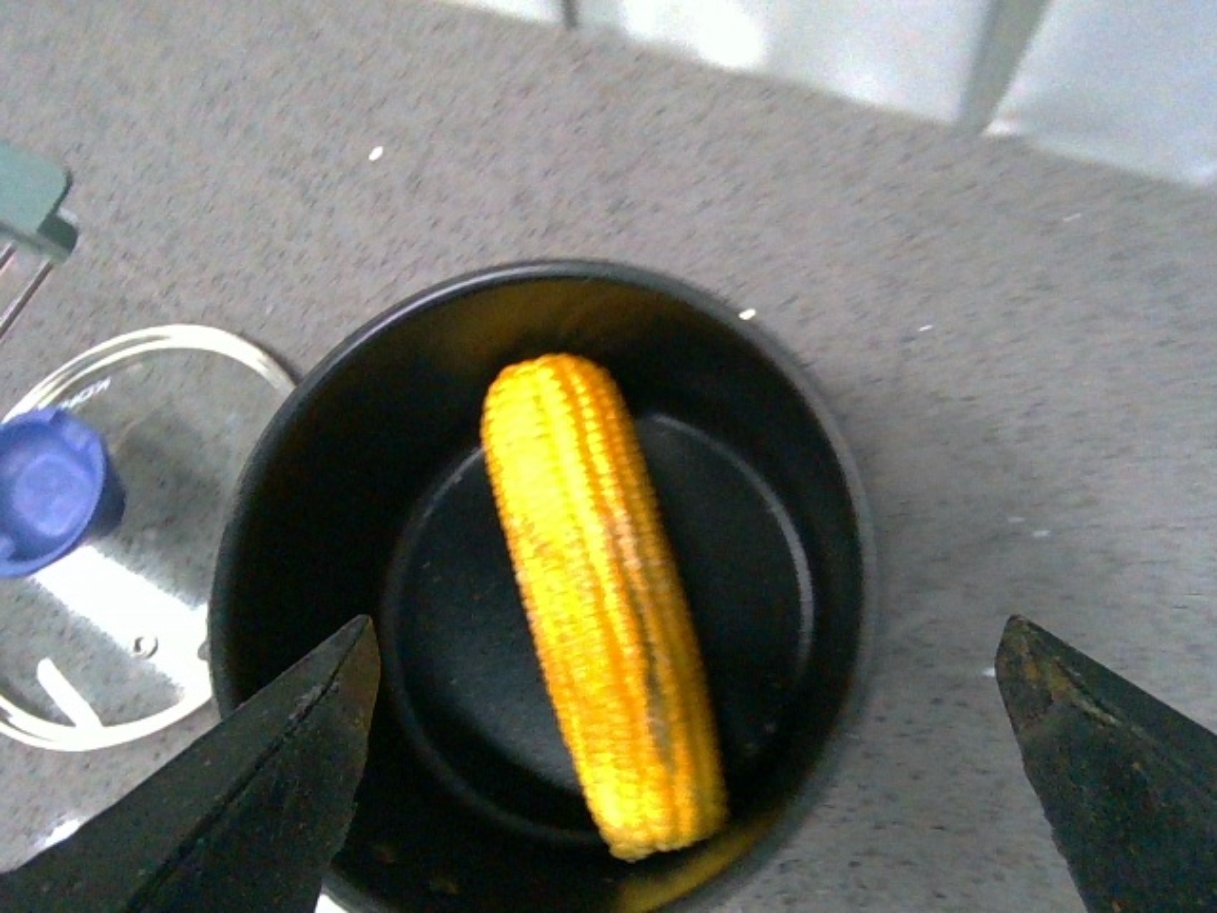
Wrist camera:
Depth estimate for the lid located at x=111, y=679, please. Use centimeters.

28.9 centimeters

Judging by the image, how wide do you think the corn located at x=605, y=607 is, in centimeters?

4.7 centimeters

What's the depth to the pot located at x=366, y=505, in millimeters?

257 millimeters

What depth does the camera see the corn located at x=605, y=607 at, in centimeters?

21.6 centimeters

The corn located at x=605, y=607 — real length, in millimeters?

147 millimeters

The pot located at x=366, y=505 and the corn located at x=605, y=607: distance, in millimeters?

95 millimeters

